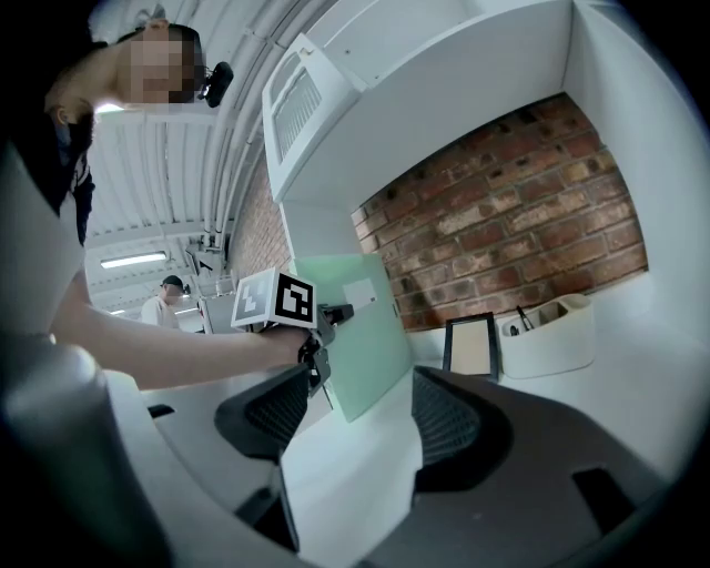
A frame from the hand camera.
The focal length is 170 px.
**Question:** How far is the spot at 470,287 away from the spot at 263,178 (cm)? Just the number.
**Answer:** 165.2

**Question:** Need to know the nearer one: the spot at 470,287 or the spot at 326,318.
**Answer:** spot at 326,318

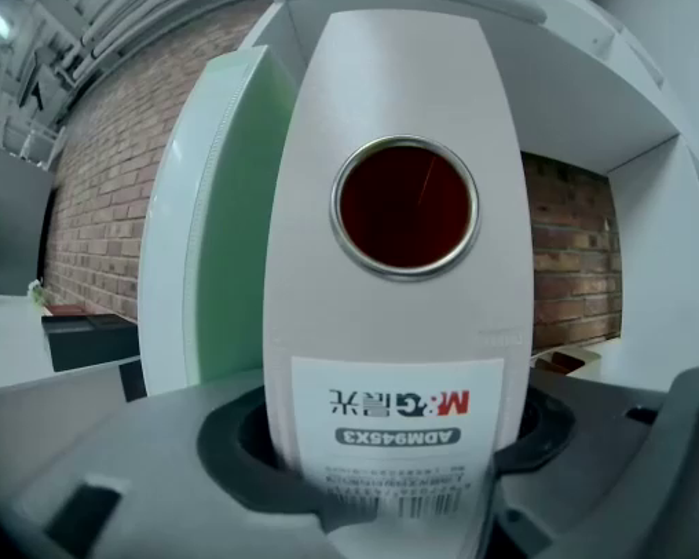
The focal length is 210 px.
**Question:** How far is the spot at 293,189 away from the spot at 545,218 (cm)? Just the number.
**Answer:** 55.1

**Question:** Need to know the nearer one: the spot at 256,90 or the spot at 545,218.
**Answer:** spot at 256,90

